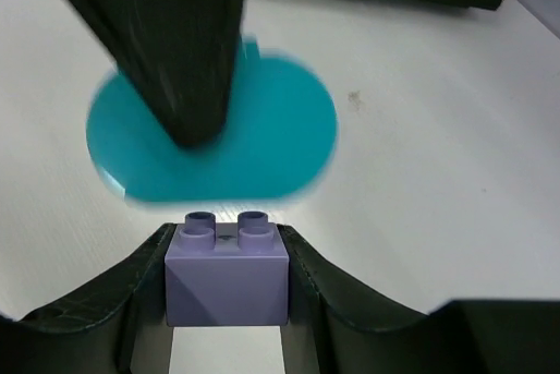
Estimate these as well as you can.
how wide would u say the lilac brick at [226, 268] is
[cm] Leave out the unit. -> 3.1
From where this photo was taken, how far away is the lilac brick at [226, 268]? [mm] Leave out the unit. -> 108
